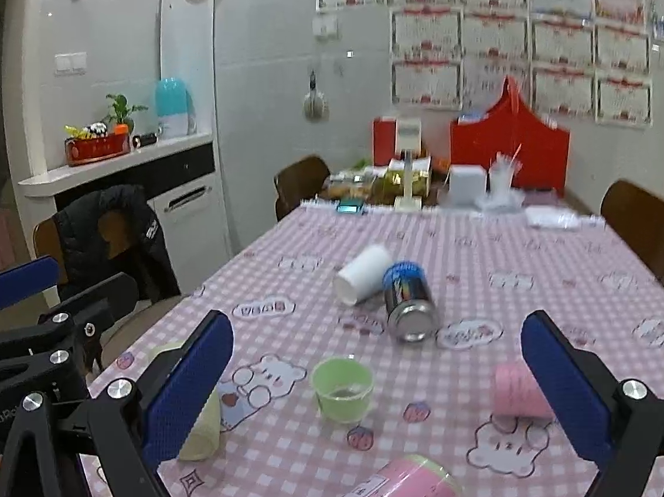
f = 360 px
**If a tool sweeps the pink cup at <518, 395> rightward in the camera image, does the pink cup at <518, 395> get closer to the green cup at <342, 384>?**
No.

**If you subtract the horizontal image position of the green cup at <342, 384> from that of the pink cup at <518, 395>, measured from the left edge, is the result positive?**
Yes.

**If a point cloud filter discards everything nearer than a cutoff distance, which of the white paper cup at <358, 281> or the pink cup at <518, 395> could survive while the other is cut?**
The white paper cup.

